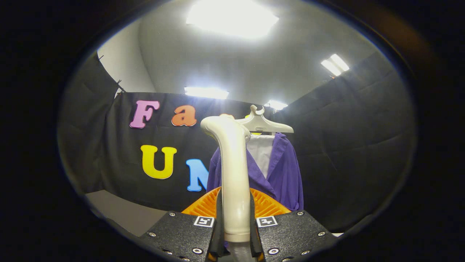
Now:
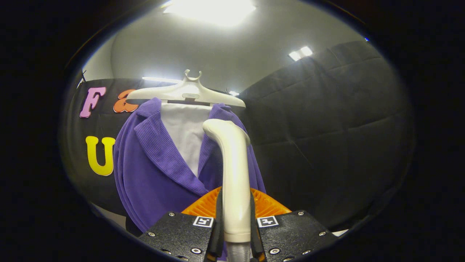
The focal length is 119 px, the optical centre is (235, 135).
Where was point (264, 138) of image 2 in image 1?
[305, 150]
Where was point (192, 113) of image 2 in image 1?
[263, 141]
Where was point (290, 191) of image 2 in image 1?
[319, 194]
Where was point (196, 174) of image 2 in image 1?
[266, 179]
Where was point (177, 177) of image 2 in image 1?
[258, 180]
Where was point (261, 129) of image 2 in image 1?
[302, 142]
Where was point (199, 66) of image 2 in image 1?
[240, 77]
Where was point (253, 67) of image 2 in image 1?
[290, 76]
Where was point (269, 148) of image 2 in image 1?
[308, 159]
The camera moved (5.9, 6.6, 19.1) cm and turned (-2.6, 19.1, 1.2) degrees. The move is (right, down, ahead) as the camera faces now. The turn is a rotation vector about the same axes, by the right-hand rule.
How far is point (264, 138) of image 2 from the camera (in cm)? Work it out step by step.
Match in image 1: (305, 150)
Lens distortion: too large to triangulate
Depth by eye ≈ 76.8 cm
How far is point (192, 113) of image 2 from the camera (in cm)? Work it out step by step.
Match in image 1: (263, 141)
Lens distortion: too large to triangulate
Depth by eye ≈ 27.6 cm
